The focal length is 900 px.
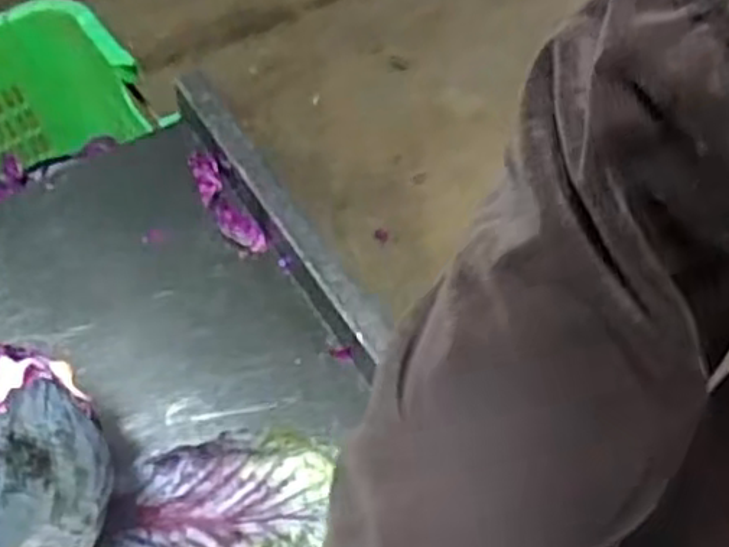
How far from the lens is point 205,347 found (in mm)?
609

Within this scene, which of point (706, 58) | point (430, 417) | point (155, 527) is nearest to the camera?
point (706, 58)

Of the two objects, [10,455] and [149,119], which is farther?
[149,119]

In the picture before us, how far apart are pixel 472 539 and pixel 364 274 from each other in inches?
55.39

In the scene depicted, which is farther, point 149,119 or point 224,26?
point 224,26

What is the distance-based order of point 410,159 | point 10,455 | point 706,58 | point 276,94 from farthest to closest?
point 276,94 > point 410,159 > point 10,455 > point 706,58

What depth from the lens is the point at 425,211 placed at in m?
1.636

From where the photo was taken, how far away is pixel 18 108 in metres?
1.127

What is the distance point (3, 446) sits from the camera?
39.9 cm

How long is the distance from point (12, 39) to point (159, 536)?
0.742 meters

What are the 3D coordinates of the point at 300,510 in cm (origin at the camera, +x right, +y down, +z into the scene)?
(-3.7, 13.8, 51.6)

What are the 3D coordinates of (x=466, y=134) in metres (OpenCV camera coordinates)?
(0.206, -0.273, 1.832)

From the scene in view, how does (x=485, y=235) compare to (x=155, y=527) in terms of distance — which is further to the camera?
(x=155, y=527)

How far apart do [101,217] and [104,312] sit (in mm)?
86

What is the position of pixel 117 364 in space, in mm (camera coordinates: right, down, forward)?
(-165, 62, 607)

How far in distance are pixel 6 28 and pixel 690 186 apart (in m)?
0.980

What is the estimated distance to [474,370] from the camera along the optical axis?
282 mm

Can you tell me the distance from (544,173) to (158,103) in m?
1.638

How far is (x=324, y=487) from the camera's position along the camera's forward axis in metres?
0.512

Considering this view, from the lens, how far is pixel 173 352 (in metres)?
0.610

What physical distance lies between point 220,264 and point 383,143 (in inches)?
42.49

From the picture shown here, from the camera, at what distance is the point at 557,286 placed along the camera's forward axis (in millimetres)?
276

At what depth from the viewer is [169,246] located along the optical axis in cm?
66.5
